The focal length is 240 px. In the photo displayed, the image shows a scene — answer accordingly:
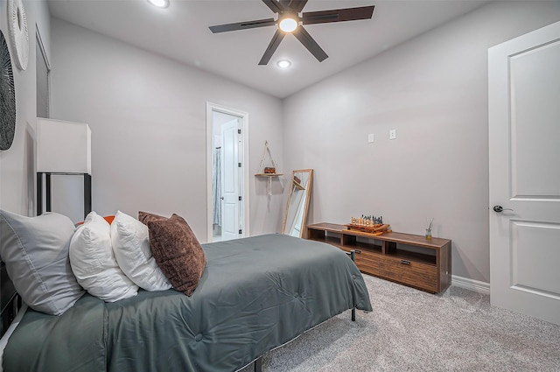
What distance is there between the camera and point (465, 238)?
2.58 metres

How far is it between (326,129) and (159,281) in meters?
3.43

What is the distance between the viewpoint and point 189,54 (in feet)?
10.6

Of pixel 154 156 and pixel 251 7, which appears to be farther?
pixel 154 156

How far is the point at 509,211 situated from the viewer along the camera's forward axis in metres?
2.12

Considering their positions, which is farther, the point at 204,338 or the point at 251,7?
the point at 251,7

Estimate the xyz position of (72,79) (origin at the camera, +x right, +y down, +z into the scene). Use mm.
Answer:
(-2273, -1168, 2602)

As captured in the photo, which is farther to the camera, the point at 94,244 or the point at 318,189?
the point at 318,189

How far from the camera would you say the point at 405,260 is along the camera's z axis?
8.66 feet

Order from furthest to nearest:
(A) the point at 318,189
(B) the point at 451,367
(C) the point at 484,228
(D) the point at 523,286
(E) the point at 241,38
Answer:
1. (A) the point at 318,189
2. (E) the point at 241,38
3. (C) the point at 484,228
4. (D) the point at 523,286
5. (B) the point at 451,367

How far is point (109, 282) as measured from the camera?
113 centimetres

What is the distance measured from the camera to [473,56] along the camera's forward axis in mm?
2514

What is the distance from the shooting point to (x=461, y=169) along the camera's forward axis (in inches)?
102

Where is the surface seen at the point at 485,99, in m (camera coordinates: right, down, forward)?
(2.10, -0.89, 2.44)

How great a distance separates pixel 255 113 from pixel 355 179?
2152mm

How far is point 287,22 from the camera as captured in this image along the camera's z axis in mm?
2068

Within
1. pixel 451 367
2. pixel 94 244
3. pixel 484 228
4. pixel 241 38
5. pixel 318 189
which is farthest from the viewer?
pixel 318 189

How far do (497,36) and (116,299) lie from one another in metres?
3.78

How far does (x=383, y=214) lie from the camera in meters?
3.25

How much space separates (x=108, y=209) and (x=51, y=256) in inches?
81.8

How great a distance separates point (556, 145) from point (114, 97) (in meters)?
4.40

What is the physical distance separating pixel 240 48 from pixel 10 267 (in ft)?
10.1

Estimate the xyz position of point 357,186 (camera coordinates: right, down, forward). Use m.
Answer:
(1.16, 0.00, 3.55)
